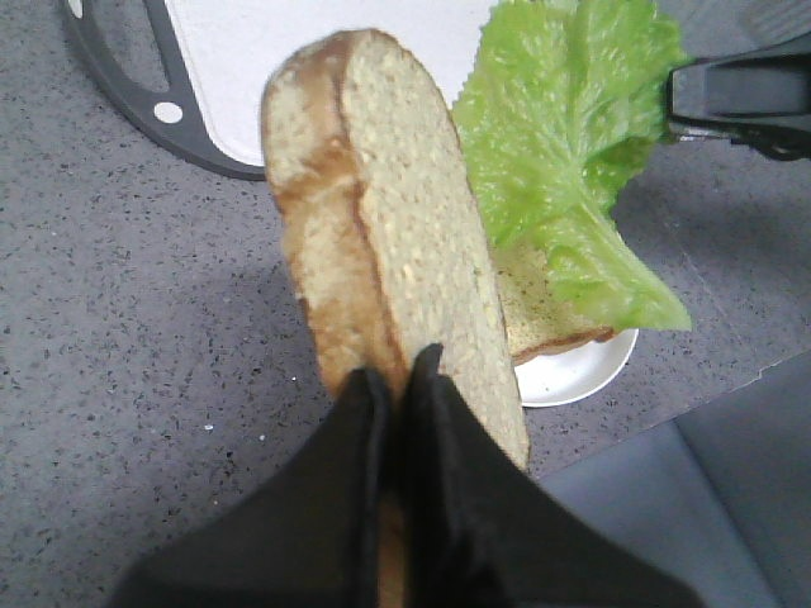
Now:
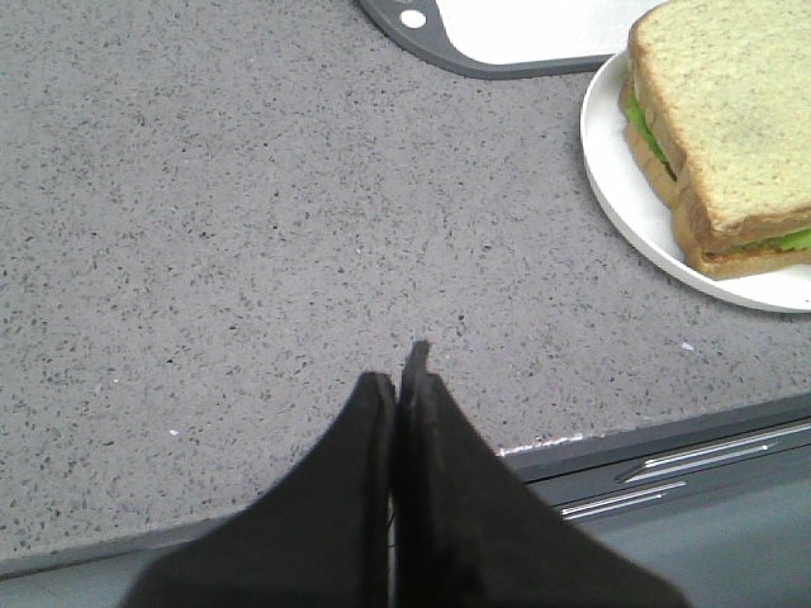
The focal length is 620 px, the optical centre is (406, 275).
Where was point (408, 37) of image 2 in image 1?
[164, 134]
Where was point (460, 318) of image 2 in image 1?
[229, 455]
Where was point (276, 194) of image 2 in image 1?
[7, 330]
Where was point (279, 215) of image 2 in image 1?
[11, 358]
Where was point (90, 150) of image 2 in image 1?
out of view
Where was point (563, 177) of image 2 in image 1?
hidden
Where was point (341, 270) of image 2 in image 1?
[91, 417]
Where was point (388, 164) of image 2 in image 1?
[144, 282]
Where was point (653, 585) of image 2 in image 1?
on the gripper
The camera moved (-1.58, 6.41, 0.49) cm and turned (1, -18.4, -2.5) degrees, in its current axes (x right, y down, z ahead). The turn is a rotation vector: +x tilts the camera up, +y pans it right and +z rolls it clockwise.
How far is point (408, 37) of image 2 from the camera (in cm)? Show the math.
In image 1: (164, 134)
Lens distortion: small
Corrected for the turn = (164, 134) rotated by (-1, 18.4, 2.5) degrees = (380, 149)
Disparity in y = 149 − 37 = 112 px
Pixels from centre = 149 − 275 = -126 px
Depth = (focal length × move down − pixels from centre × move ahead) ÷ disparity = (620 × 6.41 − (-126) × 0.49) ÷ 112 = (3974.2 − (-61.74)) ÷ 112 = 4035.94 ÷ 112 = 36.0 cm
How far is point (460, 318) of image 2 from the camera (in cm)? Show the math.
In image 1: (229, 455)
Lens distortion: small
Corrected for the turn = (229, 455) rotated by (-1, 18.4, 2.5) degrees = (425, 456)
Disparity in y = 456 − 318 = 138 px
Pixels from centre = 456 − 275 = 181 px
Depth = (focal length × move down − pixels from centre × move ahead) ÷ disparity = (620 × 6.41 − 181 × 0.49) ÷ 138 = (3974.2 − 88.69) ÷ 138 = 3885.51 ÷ 138 = 28.2 cm
